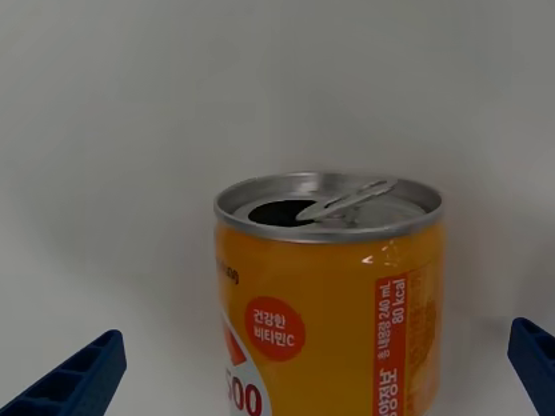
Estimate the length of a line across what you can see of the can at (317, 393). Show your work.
Real size ≈ 4.6 cm
Opposite edges: (228, 393), (434, 393)
Apparent size = 434 − 228 = 206 px
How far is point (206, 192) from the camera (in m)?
0.158
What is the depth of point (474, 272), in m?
0.143
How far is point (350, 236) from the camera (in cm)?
9.7
